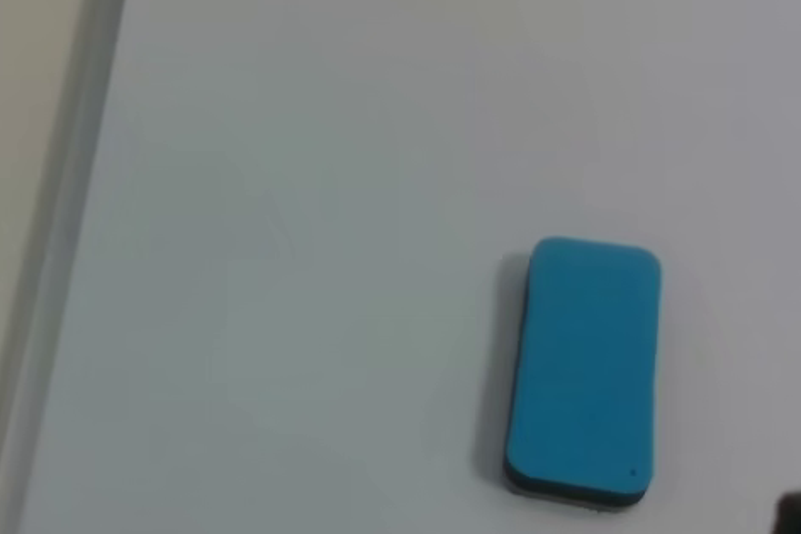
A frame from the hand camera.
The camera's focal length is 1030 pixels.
Give me the longest visible dimension of the eraser. Answer in centimetres. Digits only.
10.7
If I'm looking through this camera, how far away is the eraser (centimetres)? Digits only.
39.6
For a 10 centimetres opening, is the eraser narrow enough? True or false?
true
